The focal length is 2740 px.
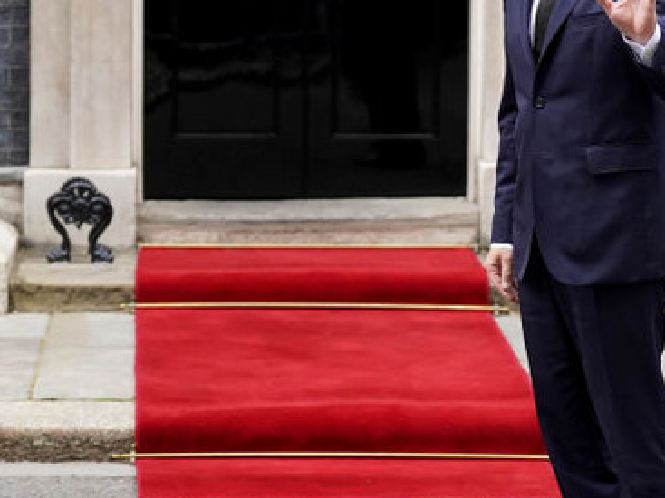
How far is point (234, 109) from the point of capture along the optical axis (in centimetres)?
1038

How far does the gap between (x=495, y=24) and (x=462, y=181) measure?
2.28ft

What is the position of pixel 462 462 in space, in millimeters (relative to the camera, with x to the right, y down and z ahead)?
(364, 597, 7672)

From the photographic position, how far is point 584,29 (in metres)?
5.56

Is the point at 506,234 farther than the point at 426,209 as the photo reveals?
No

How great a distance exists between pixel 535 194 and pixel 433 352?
3093 mm

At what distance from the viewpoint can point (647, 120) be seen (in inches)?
220

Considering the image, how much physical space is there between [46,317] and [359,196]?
162cm

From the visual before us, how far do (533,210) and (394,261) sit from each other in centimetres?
397

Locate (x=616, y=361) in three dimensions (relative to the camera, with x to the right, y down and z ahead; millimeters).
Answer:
(581, 230, 5592)

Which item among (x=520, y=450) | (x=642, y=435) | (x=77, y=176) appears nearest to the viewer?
(x=642, y=435)

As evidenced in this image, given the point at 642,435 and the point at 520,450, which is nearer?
the point at 642,435

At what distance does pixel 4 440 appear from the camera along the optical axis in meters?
7.72

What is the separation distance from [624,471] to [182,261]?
427 cm

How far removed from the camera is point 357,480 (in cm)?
746

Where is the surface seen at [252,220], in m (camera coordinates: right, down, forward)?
(-0.29, -0.11, 10.16)

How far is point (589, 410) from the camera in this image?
575cm

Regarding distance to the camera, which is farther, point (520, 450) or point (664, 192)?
point (520, 450)

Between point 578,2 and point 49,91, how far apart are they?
469cm

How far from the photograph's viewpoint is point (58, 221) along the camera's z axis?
389 inches

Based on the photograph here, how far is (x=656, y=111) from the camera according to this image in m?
5.58

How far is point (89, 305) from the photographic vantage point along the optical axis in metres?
9.49

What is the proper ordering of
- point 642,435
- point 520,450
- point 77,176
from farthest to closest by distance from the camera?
point 77,176, point 520,450, point 642,435
